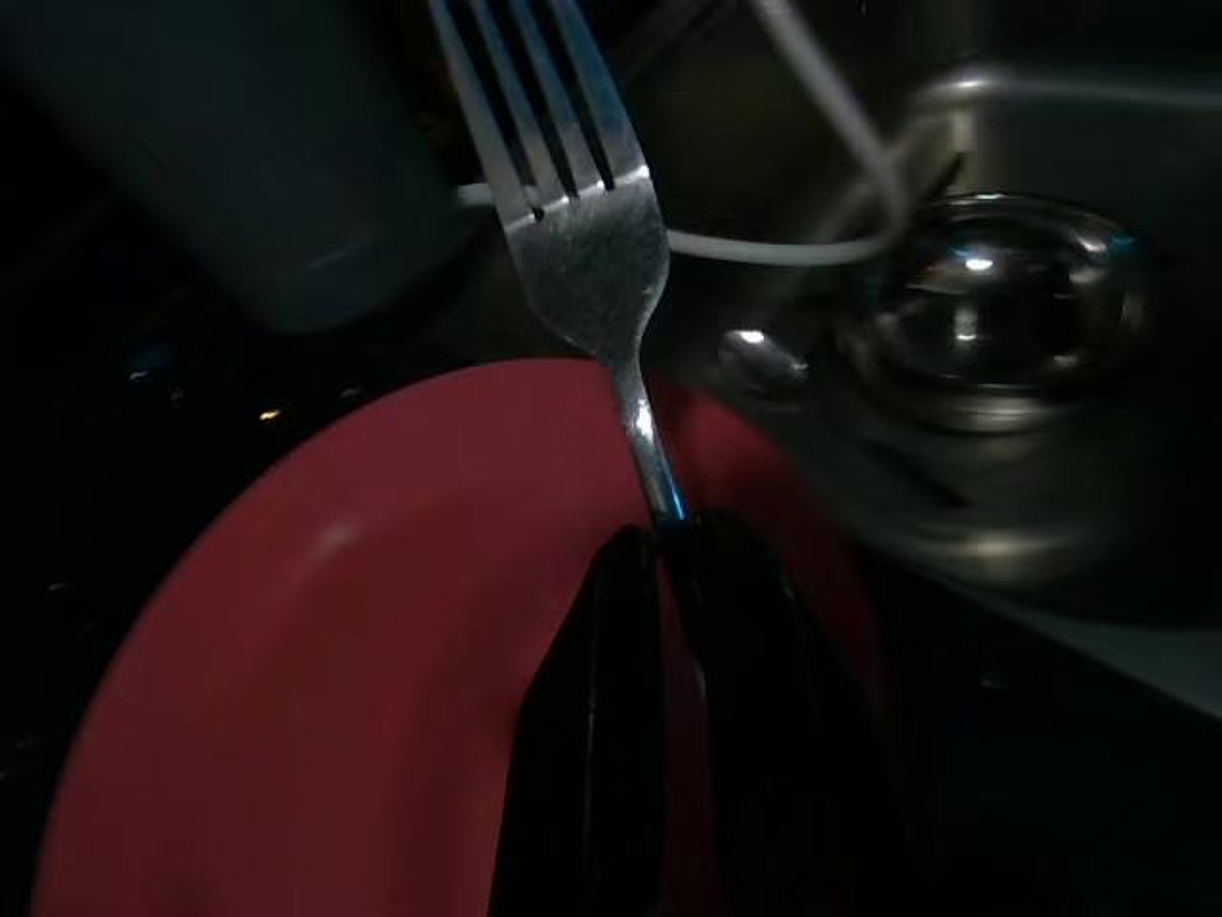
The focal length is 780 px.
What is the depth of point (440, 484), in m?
0.230
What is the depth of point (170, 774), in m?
0.204
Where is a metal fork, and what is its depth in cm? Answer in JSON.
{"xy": [583, 228], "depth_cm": 11.6}
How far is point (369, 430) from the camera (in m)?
0.237
